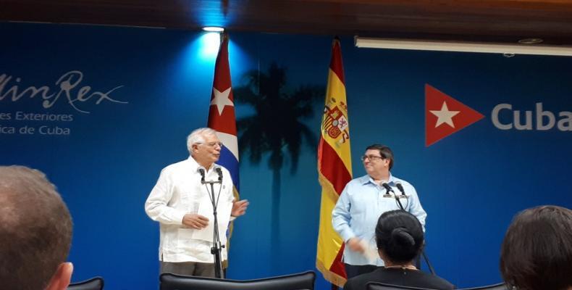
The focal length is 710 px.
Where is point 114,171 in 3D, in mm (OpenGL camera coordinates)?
(-1521, -235, -6344)

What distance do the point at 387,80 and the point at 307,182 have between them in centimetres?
122

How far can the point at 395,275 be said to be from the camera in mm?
3148

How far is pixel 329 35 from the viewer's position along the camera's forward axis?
21.6 ft

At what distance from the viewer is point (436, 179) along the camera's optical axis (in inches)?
263

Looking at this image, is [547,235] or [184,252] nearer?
[547,235]

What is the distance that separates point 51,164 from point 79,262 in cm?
88

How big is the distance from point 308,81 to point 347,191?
1.52 metres

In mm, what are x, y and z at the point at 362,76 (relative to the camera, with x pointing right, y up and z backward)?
(714, 639, -6676)

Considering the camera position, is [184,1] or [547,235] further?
[184,1]

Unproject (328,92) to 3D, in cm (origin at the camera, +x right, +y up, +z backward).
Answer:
(37, 46, -625)

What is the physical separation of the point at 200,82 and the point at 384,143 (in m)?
1.79

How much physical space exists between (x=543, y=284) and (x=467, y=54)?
5592 mm

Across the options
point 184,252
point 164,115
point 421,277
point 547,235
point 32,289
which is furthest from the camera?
point 164,115

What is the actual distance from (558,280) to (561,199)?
5.73m

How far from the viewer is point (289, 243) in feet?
21.3

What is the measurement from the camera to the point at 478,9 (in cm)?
519

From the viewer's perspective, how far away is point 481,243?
6699 mm

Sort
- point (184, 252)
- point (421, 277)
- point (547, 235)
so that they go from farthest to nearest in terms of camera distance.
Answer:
point (184, 252) → point (421, 277) → point (547, 235)

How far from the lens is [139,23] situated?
6250 mm

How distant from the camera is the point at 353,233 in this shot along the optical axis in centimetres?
522

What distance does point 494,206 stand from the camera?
22.1ft
